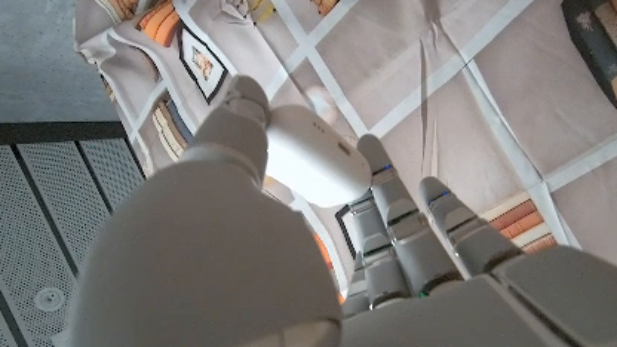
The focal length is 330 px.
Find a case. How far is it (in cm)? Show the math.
Pixel: (313, 151)
Opposite edges: (292, 190), (333, 130)
Size in pixels = √((333 - 292)² + (190 - 130)²) = 73 px
True size ≈ 2.9 cm
Depth = focal length × true size / size in pixels = 330 × 2.9 / 73 = 13.1 cm
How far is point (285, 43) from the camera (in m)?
0.477
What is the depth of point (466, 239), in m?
0.125
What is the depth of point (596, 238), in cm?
35.7
